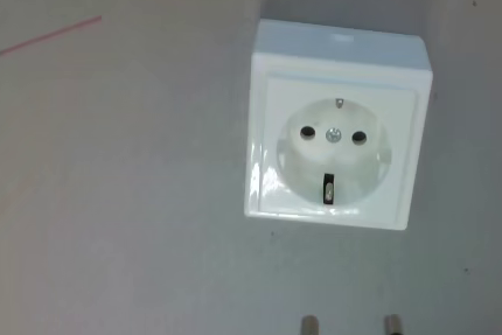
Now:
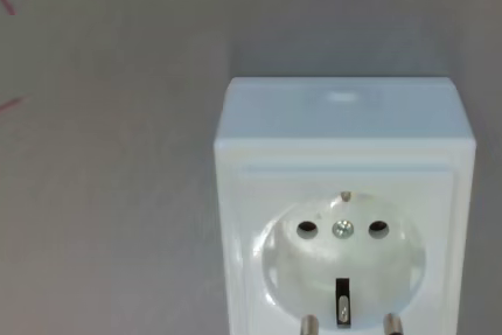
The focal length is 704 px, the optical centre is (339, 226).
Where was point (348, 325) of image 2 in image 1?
[331, 203]
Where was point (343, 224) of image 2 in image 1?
[334, 132]
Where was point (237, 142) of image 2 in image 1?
[269, 56]
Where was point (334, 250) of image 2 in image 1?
[326, 151]
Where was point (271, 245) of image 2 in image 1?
[283, 137]
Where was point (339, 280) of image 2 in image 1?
[326, 175]
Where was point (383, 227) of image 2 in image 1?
[363, 137]
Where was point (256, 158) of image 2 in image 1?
[281, 68]
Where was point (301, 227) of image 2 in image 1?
[303, 131]
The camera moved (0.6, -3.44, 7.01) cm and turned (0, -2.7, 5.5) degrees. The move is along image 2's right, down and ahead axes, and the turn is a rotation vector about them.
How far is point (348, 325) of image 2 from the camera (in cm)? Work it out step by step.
Match in image 1: (331, 203)
Lens distortion: small
Corrected for the turn = (331, 203) rotated by (0, 2.7, -5.5) degrees = (362, 202)
Parallax in y = 202 - 325 = -123 px
Pixels from centre = 202 - 226 = -24 px
Depth = (focal length * move down - pixels from centre * move ahead) / parallax = (704 * (-3.44) - (-24) * 7.01) / (-123) = (-2421.76 - (-168.24)) / (-123) = -2253.52 / (-123) = 18.3 cm
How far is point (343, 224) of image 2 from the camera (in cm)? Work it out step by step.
Match in image 1: (334, 132)
Lens distortion: small
Corrected for the turn = (334, 132) rotated by (0, 2.7, -5.5) degrees = (358, 131)
Parallax in y = 131 - 224 = -93 px
Pixels from centre = 131 - 226 = -95 px
Depth = (focal length * move down - pixels from centre * move ahead) / parallax = (704 * (-3.44) - (-95) * 7.01) / (-93) = (-2421.76 - (-665.95)) / (-93) = -1755.81 / (-93) = 18.9 cm
